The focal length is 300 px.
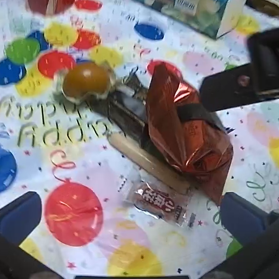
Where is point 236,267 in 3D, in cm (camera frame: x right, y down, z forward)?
(2.5, 3.3, 6.7)

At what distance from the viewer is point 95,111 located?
0.904ft

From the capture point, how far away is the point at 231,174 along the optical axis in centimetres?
25.1

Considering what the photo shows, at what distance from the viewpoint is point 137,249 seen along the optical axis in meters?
0.201

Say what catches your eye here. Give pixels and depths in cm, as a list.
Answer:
- candy (158, 200): 22.5 cm

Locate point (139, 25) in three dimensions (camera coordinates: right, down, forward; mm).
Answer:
(0, -154, 379)

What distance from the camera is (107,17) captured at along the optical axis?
38.3cm

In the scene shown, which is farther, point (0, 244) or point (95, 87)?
point (95, 87)

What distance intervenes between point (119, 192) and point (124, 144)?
1.68 inches

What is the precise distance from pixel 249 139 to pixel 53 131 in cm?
18.7

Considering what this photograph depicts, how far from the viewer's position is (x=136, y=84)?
269mm

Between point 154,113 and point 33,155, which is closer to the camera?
point 154,113

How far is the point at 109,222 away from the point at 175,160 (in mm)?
69

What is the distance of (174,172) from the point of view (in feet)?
0.779

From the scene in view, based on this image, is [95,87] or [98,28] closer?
[95,87]

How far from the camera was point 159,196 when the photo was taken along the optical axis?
227 mm

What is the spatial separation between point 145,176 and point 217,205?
64 millimetres

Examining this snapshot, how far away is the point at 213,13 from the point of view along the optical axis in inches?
14.08
